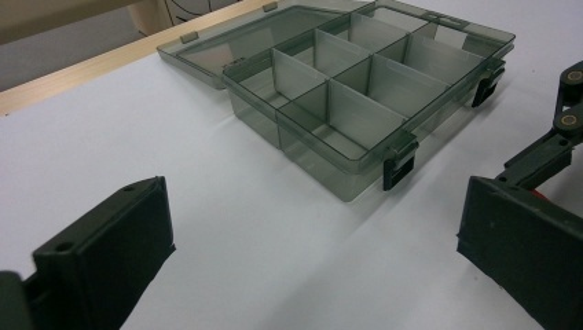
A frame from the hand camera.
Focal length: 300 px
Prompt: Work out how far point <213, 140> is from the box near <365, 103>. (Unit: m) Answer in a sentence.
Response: It's about 0.118 m.

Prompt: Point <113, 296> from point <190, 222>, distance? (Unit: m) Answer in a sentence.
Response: It's about 0.121 m.

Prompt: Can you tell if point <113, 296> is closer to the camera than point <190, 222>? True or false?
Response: True

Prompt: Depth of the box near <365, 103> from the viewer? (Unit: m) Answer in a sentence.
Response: I'd estimate 0.194 m.

